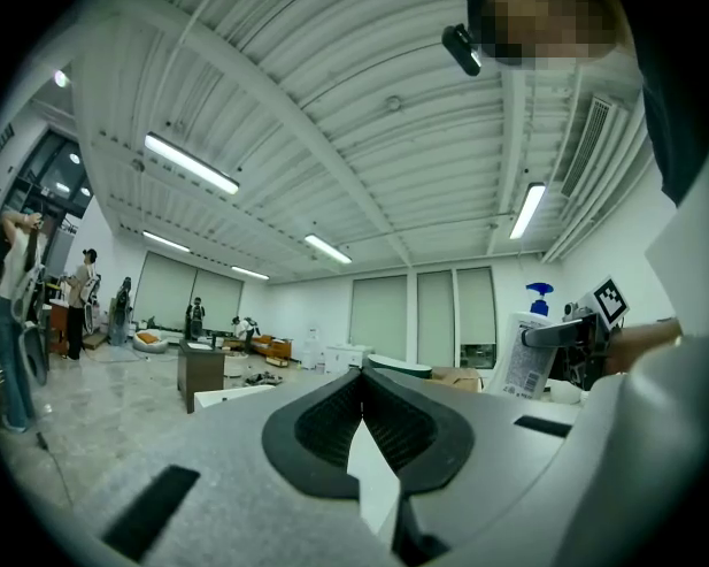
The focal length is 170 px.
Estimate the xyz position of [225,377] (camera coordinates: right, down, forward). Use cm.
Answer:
(-245.2, 179.8, 262.6)

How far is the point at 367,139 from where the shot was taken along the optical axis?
1398 millimetres

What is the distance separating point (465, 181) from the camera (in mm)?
1704

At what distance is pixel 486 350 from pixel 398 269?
270.3 cm

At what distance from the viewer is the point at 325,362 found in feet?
12.846

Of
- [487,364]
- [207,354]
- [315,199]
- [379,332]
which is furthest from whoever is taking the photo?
[379,332]

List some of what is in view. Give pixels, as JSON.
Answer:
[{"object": "bottle", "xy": [529, 353]}]

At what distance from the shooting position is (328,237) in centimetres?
334.4

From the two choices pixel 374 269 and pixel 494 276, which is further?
pixel 374 269

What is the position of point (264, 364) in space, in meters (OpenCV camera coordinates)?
(-2.414, 2.171, 4.137)

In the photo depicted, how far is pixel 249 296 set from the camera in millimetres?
6280

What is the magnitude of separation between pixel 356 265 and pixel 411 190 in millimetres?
2734

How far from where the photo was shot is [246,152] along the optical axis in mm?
1473

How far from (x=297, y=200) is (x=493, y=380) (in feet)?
8.907

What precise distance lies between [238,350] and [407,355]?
520.4 centimetres

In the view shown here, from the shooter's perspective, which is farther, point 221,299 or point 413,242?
point 221,299

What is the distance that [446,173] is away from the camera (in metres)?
1.658

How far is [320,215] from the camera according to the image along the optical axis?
266.3 cm
